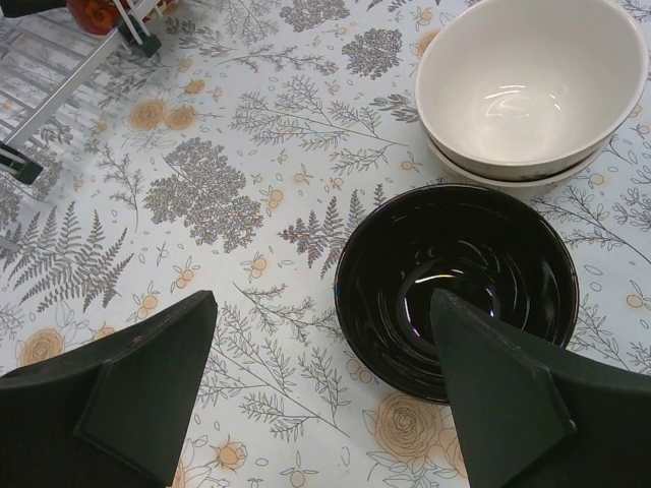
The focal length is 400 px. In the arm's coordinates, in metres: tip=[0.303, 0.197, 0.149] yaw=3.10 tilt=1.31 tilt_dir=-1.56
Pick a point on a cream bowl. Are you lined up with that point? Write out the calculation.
Cream bowl: pixel (527, 81)
Spot straight below the gripper: (344, 331)
Gap right in the picture ≈ 0.121 m
Gap up in the picture ≈ 0.165 m
Picture right, in the arm's axes = (cos(yaw), sin(yaw)) = (cos(3.10), sin(3.10)) = (-0.999, 0.042)
Picture up, in the arm's axes = (-sin(yaw), cos(yaw)) = (-0.042, -0.999)
Move = gap right * picture right + gap up * picture up = 0.121 * (-0.999, 0.042) + 0.165 * (-0.042, -0.999) = (-0.128, -0.160) m
Target = tip + move = (0.303, 0.197) + (-0.128, -0.160) = (0.175, 0.037) m
Distance to move = sqrt((-0.128)^2 + (-0.160)^2) = 0.205 m
Lined up (within 0.02 m)? 0.205 >= 0.02, so no
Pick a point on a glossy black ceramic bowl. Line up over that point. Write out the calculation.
Glossy black ceramic bowl: pixel (471, 241)
Spot straight below the gripper: (344, 331)
Gap right in the picture ≈ 0.070 m
Gap up in the picture ≈ 0.055 m
Picture right, in the arm's axes = (cos(yaw), sin(yaw)) = (cos(3.10), sin(3.10)) = (-0.999, 0.042)
Picture up, in the arm's axes = (-sin(yaw), cos(yaw)) = (-0.042, -0.999)
Move = gap right * picture right + gap up * picture up = 0.070 * (-0.999, 0.042) + 0.055 * (-0.042, -0.999) = (-0.072, -0.052) m
Target = tip + move = (0.303, 0.197) + (-0.072, -0.052) = (0.231, 0.145) m
Distance to move = sqrt((-0.072)^2 + (-0.052)^2) = 0.089 m
Lined up before moving (within 0.02 m)? 0.089 >= 0.02, so no
